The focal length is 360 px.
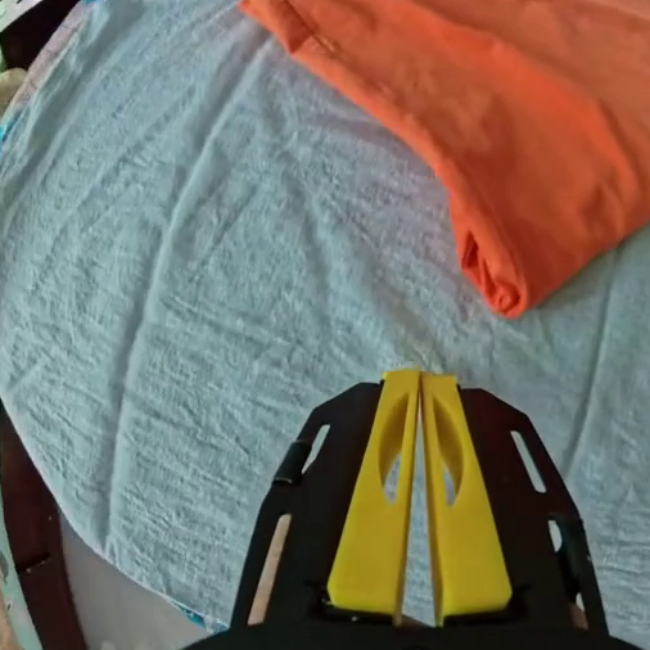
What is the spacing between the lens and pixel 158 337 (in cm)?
28.0

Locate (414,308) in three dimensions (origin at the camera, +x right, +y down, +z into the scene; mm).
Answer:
(61, -12, 246)

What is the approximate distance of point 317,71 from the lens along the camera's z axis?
0.28 m

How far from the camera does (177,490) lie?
256 mm

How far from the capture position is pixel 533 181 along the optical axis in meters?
0.22

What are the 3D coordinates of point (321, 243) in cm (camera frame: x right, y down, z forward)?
(-0.4, -5.9, 26.6)

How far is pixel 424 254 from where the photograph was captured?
25.1 centimetres

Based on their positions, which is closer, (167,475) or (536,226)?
(536,226)

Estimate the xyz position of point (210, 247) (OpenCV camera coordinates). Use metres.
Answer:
(-0.091, -0.061, 0.284)

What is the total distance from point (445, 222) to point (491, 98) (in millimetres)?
120

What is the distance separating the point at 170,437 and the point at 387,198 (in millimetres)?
242

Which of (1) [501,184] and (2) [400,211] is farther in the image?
(2) [400,211]

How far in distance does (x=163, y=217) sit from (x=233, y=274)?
9.0cm

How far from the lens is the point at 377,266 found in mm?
255

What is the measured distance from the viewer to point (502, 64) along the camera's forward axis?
0.25 meters

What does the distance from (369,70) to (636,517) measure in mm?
428

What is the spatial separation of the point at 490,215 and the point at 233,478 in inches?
9.95

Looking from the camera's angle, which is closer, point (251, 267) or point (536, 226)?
point (536, 226)

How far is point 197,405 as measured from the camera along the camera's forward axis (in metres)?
0.27

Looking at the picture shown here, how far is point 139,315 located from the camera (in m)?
0.29

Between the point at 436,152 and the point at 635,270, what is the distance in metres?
0.18
